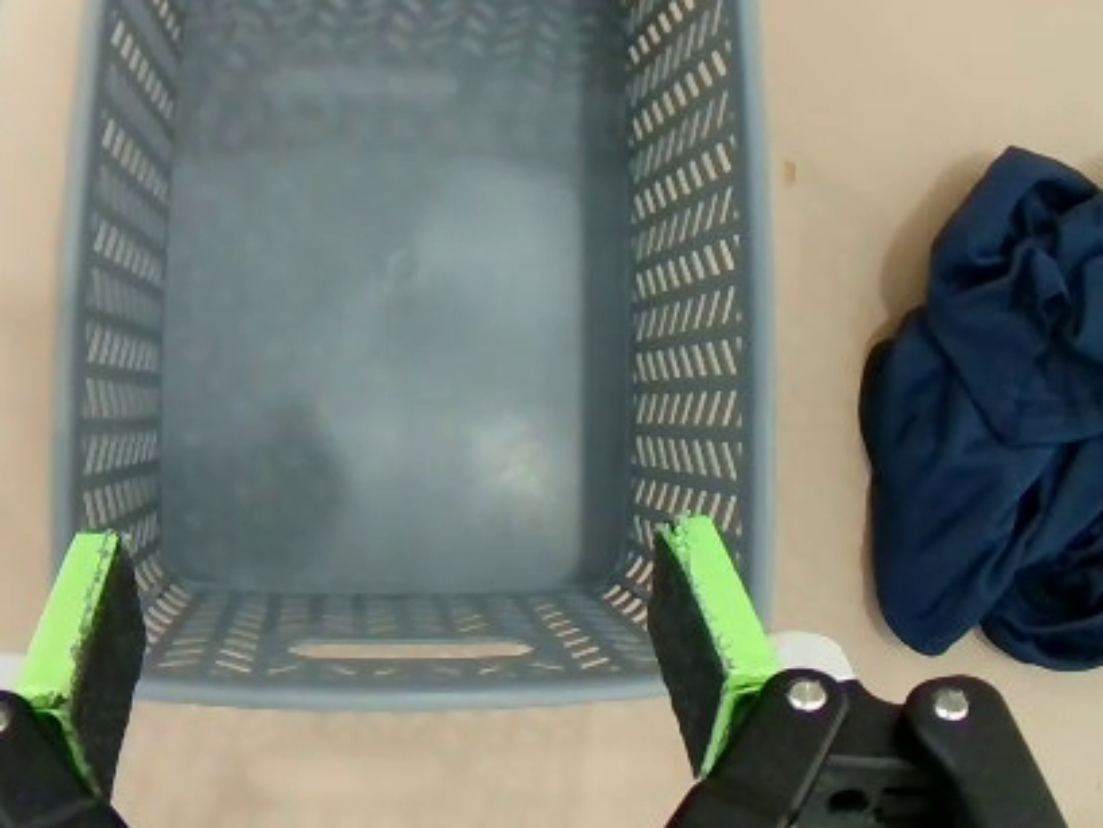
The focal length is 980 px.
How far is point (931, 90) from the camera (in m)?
0.466
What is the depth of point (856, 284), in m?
0.447
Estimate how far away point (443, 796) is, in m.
0.395
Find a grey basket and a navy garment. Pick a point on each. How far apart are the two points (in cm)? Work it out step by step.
Grey basket: at (419, 249), depth ≈ 41.9 cm
Navy garment: at (1074, 419), depth ≈ 40.6 cm
Offset across the image ≈ 32.6 cm
Depth offset = 41.9 - 40.6 = 1.3 cm
Distance = √(offset across the image² + depth offset²) = √(32.6² + 1.3²) = 32.6 cm
